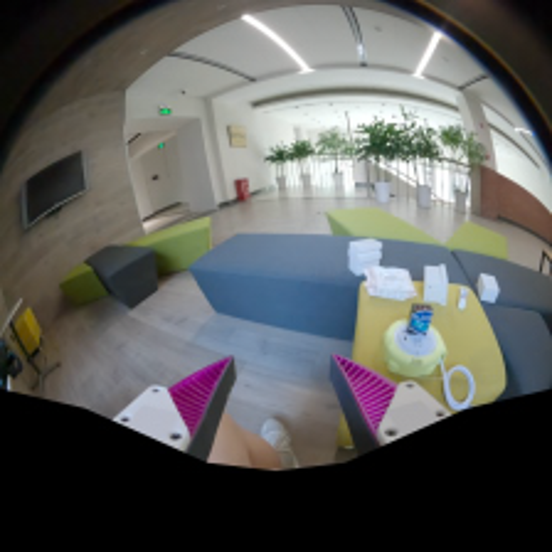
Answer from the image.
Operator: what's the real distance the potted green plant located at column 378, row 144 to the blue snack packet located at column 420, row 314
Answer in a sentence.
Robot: Between the potted green plant located at column 378, row 144 and the blue snack packet located at column 420, row 314, the distance is 4024 millimeters.
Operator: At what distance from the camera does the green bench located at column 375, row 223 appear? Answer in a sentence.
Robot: The image puts the green bench located at column 375, row 223 at a depth of 1269 millimeters.
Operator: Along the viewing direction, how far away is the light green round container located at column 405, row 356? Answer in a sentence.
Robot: The distance between the lens and the light green round container located at column 405, row 356 is 328 millimeters.
